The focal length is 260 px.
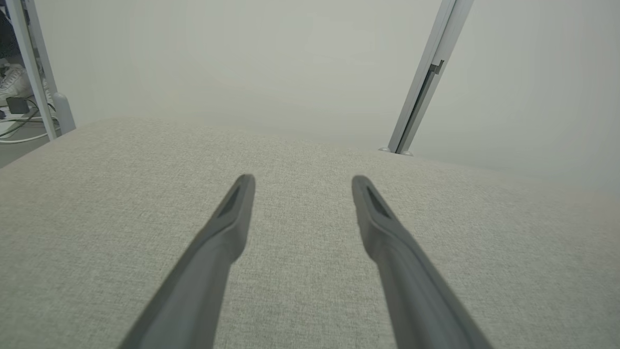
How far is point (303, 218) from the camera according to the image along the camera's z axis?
0.268m

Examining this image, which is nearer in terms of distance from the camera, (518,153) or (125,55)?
(125,55)

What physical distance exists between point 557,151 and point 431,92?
1.483 ft

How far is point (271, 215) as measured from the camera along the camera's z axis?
265 millimetres

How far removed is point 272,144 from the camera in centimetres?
41.4

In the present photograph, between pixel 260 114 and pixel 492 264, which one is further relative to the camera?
pixel 260 114

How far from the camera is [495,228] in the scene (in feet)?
1.001

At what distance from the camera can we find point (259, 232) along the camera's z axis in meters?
0.244

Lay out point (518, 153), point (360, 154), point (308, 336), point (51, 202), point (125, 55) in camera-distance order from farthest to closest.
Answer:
point (518, 153) > point (125, 55) > point (360, 154) > point (51, 202) > point (308, 336)

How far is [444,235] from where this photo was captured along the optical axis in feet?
0.913

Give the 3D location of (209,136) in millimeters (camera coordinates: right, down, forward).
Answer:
(-160, -59, 404)

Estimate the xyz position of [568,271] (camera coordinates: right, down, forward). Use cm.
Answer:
(27.9, 10.5, 26.4)

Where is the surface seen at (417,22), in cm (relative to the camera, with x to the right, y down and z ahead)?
(25.1, -35.4, 57.8)

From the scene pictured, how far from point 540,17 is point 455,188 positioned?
1.756ft

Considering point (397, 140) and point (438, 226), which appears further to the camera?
point (397, 140)

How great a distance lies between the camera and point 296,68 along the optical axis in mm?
646

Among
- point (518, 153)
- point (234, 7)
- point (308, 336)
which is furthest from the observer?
point (518, 153)

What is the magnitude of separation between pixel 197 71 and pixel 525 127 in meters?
0.919

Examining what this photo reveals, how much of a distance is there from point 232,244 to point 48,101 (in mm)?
1203

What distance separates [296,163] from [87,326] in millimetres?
262

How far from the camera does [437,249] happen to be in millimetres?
260

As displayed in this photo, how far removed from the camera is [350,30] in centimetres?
59.3

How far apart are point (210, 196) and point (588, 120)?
0.995 meters
